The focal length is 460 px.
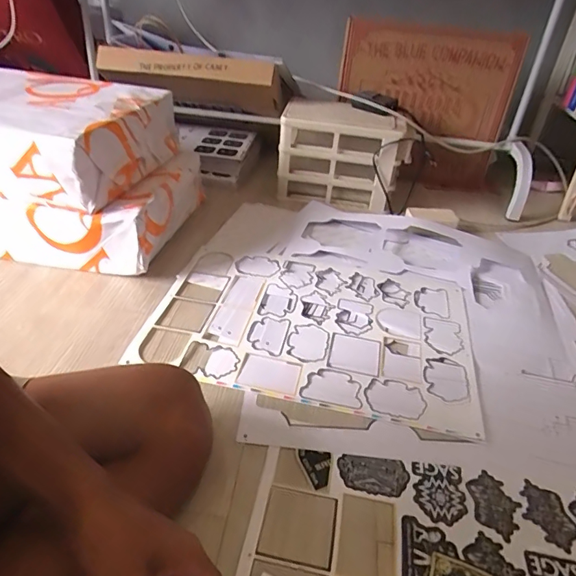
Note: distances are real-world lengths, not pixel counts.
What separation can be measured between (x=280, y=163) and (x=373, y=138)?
205mm

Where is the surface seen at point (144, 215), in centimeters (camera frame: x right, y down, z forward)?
(-23.1, -11.7, 73.7)

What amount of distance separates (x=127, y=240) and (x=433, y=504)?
57.1cm

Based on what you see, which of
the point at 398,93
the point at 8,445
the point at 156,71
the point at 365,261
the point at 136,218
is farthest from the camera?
the point at 398,93

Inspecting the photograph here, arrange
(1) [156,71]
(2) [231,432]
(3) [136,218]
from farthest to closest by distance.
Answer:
(1) [156,71] > (3) [136,218] > (2) [231,432]

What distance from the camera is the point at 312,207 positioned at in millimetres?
1003

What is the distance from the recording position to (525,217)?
3.446 feet

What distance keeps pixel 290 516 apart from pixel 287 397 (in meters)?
0.15

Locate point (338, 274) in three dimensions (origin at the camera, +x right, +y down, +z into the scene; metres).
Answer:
(0.090, -0.023, 0.808)

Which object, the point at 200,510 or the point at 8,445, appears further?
the point at 200,510

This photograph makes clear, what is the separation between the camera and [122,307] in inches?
27.85

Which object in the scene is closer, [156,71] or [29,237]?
[29,237]

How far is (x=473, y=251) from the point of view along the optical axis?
891 mm

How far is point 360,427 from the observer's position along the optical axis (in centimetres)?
56.8

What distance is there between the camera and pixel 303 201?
104.0cm

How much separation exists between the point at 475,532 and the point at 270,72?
0.89 m

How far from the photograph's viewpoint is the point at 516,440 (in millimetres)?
557

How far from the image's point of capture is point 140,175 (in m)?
0.84

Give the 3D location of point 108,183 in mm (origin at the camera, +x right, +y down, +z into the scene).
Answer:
(-293, -170, 749)

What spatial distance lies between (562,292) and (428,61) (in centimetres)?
59.5

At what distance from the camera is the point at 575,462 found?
0.54m

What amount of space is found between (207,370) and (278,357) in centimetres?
10.1

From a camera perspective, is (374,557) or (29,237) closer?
(374,557)
